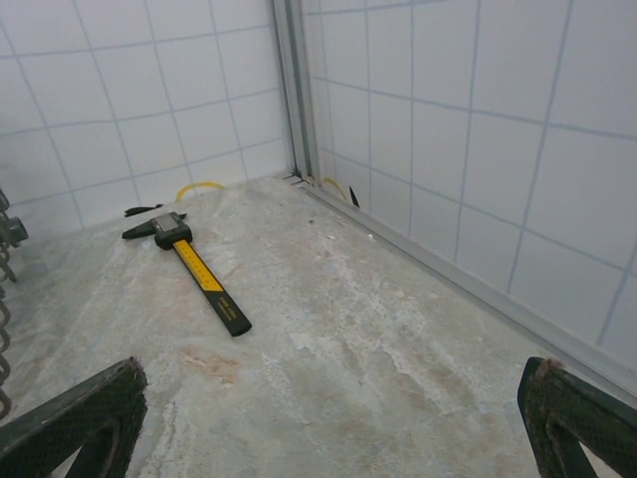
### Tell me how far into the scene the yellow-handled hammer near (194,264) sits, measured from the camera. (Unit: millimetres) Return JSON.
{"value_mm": 356}

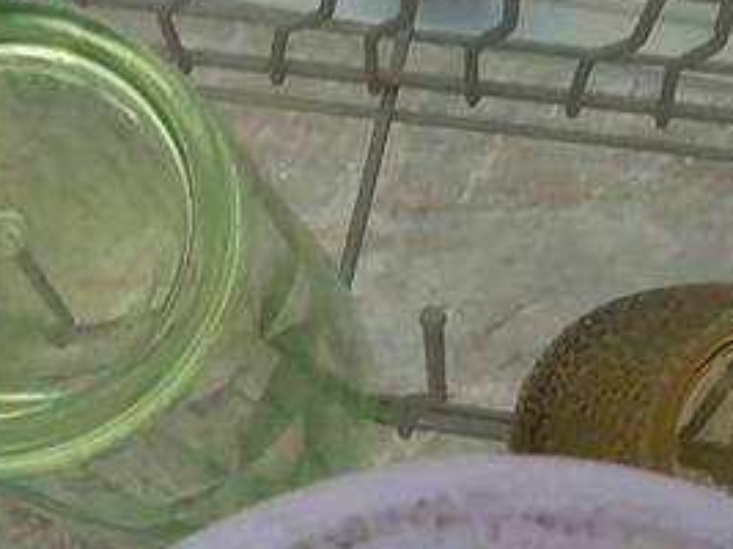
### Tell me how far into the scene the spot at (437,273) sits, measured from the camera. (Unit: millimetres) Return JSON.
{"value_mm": 335}

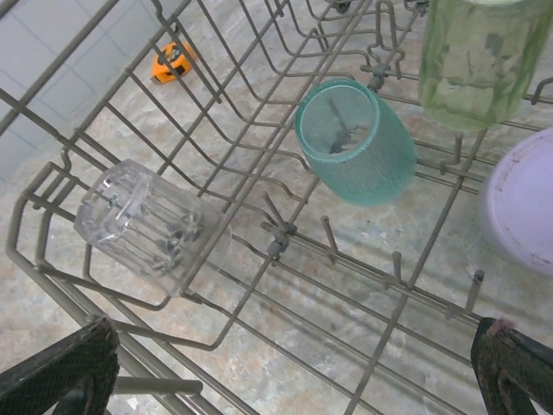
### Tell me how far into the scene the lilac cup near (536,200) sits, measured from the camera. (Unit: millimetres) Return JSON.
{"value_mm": 141}

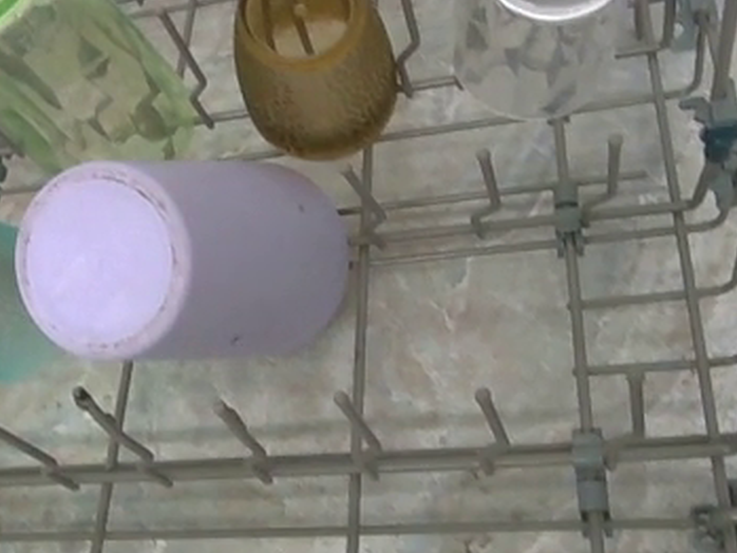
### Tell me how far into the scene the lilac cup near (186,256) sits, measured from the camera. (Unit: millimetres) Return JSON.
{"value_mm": 243}

